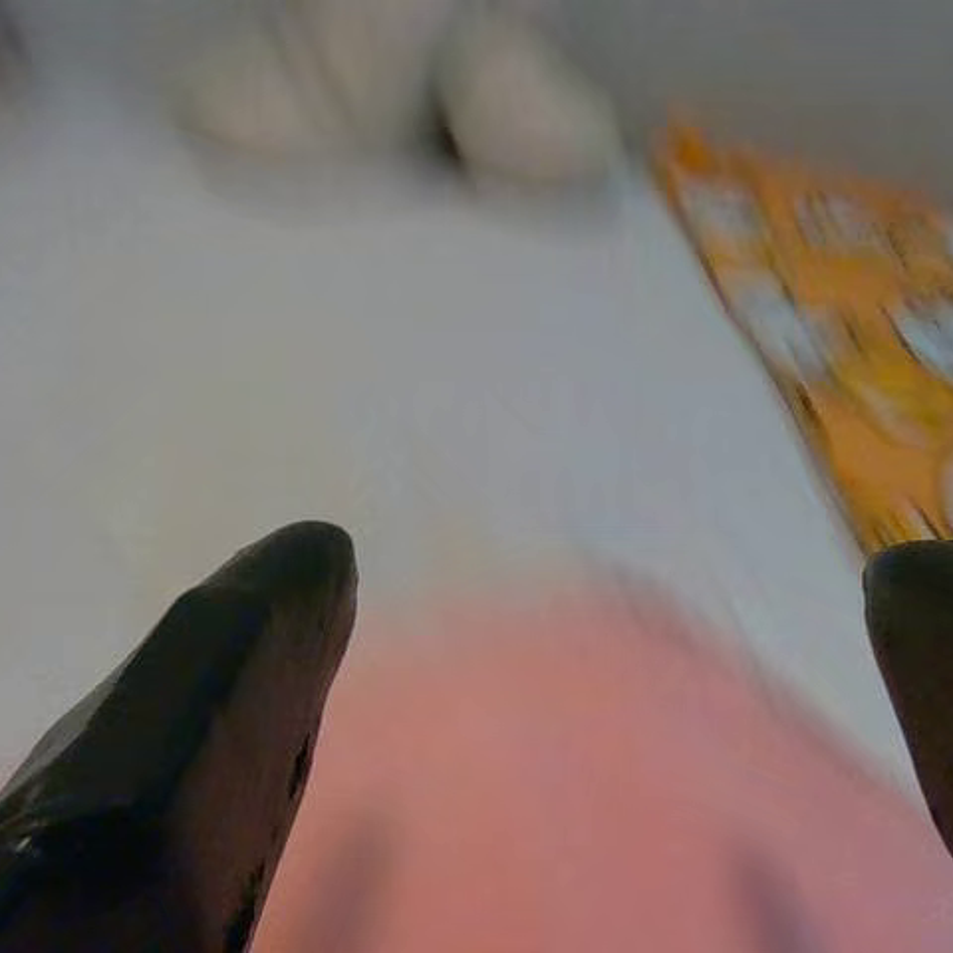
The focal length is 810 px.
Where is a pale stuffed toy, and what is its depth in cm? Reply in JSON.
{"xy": [334, 78], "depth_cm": 85.5}
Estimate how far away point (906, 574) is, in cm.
9.5
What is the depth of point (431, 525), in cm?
46.5
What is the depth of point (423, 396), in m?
0.58
